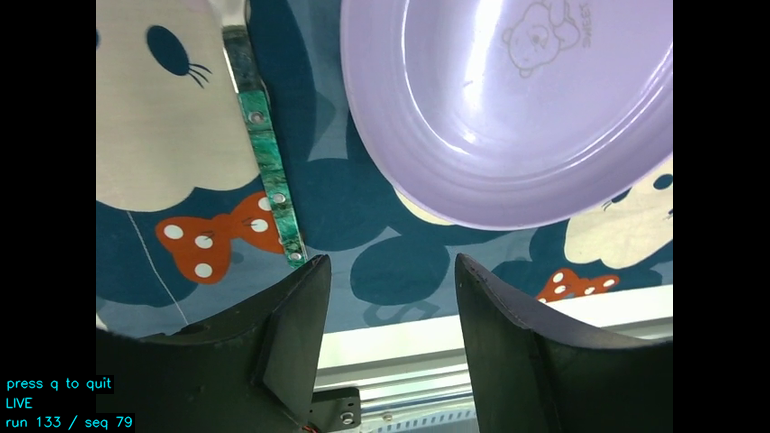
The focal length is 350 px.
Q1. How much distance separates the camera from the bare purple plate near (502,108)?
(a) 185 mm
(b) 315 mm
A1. (a)

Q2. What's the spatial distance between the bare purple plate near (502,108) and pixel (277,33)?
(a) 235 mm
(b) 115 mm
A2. (b)

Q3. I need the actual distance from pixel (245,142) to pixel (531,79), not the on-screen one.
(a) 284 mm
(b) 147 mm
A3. (b)

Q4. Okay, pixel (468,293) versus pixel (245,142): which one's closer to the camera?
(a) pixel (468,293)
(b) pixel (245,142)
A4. (a)

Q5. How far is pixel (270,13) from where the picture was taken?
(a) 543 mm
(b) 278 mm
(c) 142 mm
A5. (c)

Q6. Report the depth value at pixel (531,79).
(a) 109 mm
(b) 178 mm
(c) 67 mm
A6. (b)

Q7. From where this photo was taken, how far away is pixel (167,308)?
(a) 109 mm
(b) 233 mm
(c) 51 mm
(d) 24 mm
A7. (b)

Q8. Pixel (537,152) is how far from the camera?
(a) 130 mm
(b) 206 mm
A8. (b)

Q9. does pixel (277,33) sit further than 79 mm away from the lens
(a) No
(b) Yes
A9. (b)

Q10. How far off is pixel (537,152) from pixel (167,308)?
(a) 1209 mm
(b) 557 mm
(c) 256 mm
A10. (c)

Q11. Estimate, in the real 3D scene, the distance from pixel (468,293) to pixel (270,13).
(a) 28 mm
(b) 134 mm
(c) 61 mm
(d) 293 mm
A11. (b)

